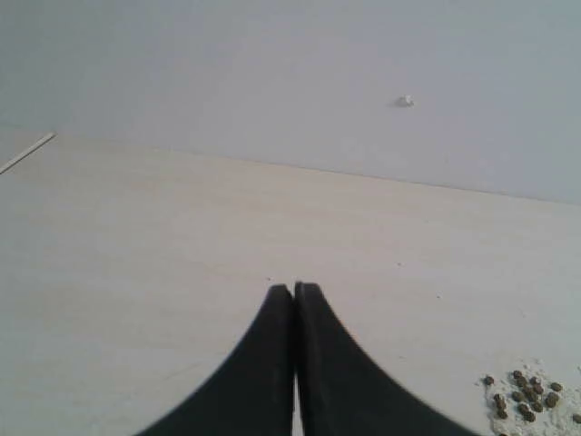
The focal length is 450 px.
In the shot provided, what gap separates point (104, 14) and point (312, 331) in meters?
0.613

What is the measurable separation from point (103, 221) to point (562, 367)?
47.7 cm

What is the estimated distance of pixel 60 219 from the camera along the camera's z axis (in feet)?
1.627

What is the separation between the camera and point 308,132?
666mm

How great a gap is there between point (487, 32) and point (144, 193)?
1.596ft

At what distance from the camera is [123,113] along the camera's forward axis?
0.659m

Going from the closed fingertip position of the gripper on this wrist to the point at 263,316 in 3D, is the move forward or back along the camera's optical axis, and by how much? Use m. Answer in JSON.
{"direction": "back", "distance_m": 0.023}

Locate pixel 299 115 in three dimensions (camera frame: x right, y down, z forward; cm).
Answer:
(1.5, -12.0, 65.2)

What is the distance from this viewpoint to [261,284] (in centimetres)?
44.1

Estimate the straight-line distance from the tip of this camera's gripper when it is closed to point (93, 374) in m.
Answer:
0.273

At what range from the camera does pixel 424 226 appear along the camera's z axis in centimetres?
58.7

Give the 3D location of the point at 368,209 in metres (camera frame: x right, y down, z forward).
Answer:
(0.108, 0.016, 0.607)

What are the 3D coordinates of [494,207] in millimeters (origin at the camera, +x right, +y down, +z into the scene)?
(303, 14, 664)

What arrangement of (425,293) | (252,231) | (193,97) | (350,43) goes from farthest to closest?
(193,97) → (350,43) → (252,231) → (425,293)

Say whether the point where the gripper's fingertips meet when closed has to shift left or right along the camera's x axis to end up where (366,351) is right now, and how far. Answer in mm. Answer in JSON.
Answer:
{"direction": "right", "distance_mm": 65}

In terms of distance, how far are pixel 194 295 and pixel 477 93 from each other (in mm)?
472

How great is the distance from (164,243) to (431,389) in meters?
0.294

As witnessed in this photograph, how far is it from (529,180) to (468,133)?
13.2 cm

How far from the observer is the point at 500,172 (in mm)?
691

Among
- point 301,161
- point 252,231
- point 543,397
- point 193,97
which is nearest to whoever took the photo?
point 543,397

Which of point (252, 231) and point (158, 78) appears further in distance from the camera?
point (158, 78)

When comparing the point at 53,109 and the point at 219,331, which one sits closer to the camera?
the point at 219,331

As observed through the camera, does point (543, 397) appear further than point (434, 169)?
No

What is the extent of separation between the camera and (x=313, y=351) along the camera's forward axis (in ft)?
0.272

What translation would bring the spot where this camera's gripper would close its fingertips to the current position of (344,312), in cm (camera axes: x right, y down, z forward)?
(5.1, 7.6, 30.3)

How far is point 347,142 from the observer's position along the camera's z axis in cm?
67.2

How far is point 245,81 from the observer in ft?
2.058
